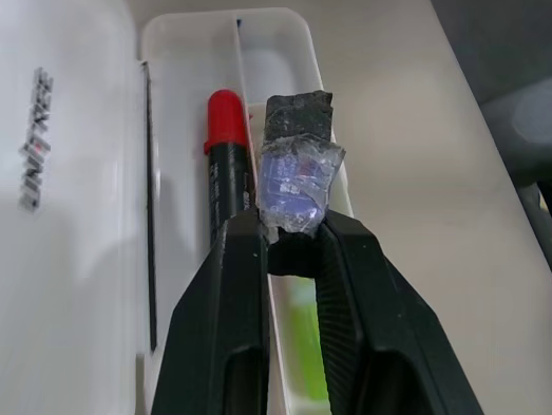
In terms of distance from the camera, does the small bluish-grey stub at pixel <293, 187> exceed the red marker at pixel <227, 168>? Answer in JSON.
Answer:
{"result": false}
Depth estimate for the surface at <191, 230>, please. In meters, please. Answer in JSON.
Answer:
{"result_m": 0.175}
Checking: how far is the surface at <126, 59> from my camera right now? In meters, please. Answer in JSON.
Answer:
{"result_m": 0.197}
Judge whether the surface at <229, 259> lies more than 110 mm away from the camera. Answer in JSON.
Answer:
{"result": false}
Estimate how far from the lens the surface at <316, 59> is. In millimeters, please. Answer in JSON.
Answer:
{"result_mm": 204}
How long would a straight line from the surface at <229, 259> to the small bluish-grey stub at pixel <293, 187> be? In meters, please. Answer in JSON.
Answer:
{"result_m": 0.026}
